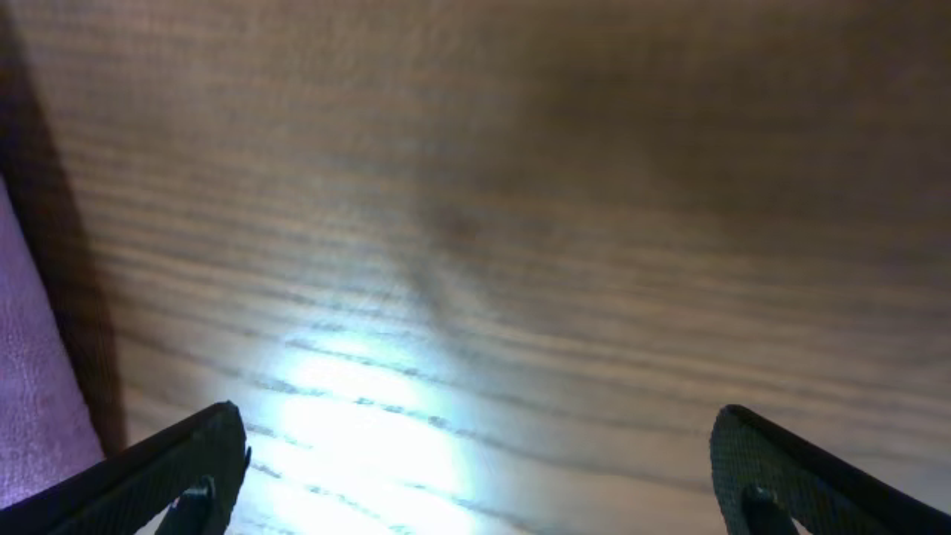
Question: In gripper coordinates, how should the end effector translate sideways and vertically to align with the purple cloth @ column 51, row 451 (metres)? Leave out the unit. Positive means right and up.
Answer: (-0.142, -0.053)

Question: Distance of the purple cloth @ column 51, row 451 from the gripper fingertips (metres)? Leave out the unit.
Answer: 0.159

